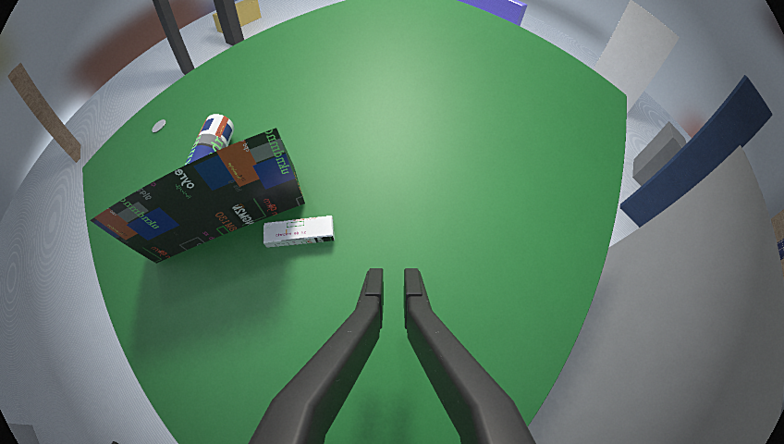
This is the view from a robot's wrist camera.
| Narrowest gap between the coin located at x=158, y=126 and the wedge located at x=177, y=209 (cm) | 15.0 cm |
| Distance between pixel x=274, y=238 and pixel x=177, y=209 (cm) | 7.3 cm |
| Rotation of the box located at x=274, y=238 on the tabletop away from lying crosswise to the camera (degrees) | 9 degrees |
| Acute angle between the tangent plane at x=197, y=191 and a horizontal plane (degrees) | 90 degrees |
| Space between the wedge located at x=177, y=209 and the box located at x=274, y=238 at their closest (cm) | 1.0 cm |
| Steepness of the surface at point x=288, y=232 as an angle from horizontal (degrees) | 0 degrees |
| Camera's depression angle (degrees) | 63 degrees |
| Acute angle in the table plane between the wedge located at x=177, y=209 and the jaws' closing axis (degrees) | 24 degrees |
